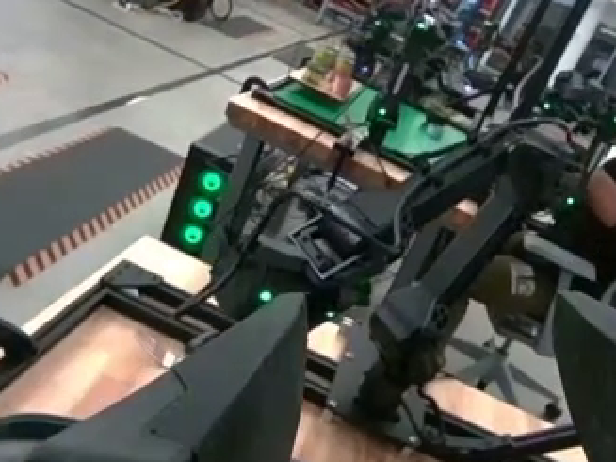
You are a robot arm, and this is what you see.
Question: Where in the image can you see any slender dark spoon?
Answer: can't see any slender dark spoon

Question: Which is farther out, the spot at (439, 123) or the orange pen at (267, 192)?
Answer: not in frame

Question: Can you estimate how far the table at (485, 408) is from the spot at (98, 16) (feet)? Roughly is fine.
Answer: 16

